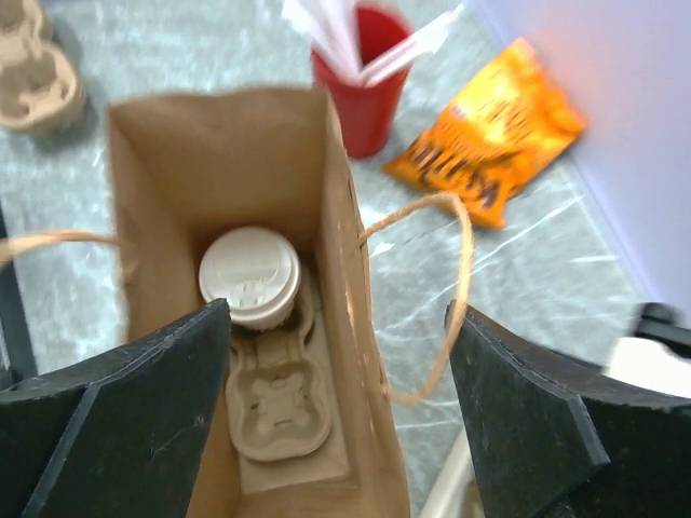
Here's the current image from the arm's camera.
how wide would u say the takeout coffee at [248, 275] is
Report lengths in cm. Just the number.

9.0

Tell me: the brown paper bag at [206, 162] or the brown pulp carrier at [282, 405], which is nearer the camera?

brown paper bag

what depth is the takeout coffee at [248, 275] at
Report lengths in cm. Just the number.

37.9

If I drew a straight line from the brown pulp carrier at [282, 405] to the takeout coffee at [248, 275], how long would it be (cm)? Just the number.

18.0

